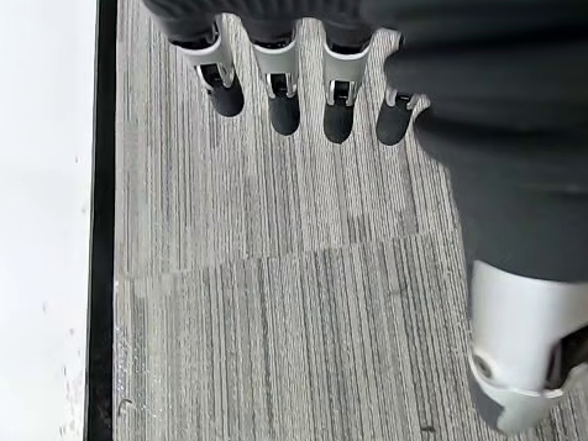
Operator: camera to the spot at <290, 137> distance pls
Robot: I'd estimate 63.9 centimetres.
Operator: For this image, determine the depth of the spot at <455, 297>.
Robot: Looks like 47.6 centimetres.
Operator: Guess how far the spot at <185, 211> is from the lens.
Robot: Maybe 70.7 centimetres.
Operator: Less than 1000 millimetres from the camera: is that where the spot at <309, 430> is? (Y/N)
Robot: Y
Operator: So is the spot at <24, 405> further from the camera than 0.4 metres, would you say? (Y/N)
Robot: Y
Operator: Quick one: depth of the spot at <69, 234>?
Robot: 66.7 centimetres from the camera.
